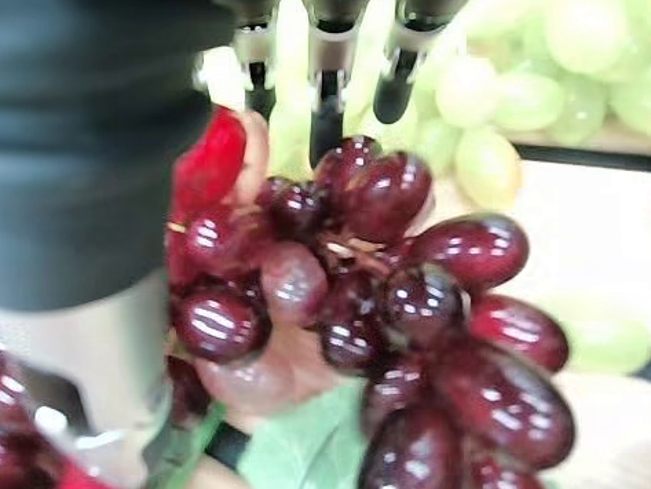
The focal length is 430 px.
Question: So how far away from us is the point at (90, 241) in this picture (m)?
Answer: 0.060 m

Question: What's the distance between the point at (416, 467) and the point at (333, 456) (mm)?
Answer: 76 mm

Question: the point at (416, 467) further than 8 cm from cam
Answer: Yes

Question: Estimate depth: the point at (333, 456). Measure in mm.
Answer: 175 mm

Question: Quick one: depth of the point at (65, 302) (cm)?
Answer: 6.6 cm

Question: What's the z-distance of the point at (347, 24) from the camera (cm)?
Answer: 12.8 cm

